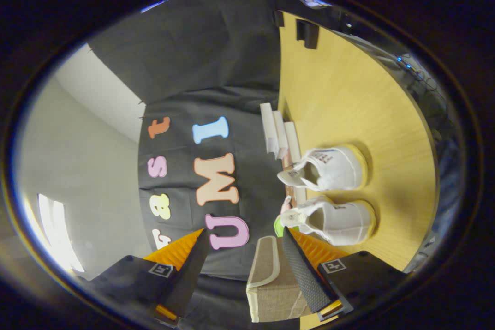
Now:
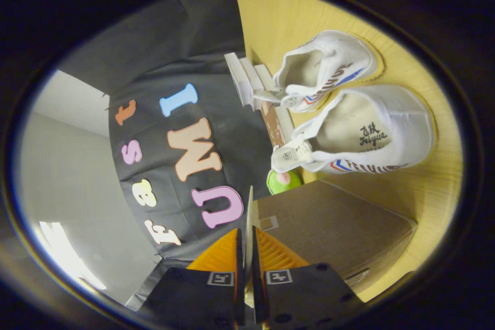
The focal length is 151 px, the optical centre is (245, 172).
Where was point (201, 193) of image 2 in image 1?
[214, 218]
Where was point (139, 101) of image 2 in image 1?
[173, 120]
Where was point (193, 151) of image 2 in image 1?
[216, 182]
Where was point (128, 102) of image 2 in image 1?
[163, 118]
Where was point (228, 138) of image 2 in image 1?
[249, 177]
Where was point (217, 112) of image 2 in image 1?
[243, 150]
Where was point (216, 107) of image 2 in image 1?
[243, 145]
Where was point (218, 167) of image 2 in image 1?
[235, 200]
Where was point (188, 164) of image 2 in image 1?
[209, 192]
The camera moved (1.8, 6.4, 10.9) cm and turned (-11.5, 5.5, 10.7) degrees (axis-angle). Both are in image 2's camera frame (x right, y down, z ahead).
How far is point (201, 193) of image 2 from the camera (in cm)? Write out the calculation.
In image 1: (214, 218)
Lens distortion: too large to triangulate
Depth by eye: about 95.9 cm
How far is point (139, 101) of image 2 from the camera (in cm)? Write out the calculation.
In image 1: (173, 120)
Lens distortion: too large to triangulate
Depth by eye: about 86.8 cm
